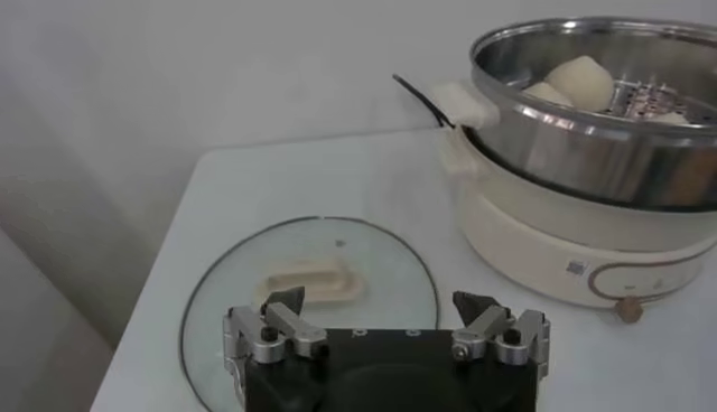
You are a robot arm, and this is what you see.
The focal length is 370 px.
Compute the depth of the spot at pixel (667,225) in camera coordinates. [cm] 31.1
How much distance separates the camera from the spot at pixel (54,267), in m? 0.785
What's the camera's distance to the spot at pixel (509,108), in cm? 32.5
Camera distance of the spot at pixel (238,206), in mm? 546
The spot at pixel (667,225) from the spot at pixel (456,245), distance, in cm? 21.8
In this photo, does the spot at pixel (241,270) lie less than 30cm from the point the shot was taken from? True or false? false
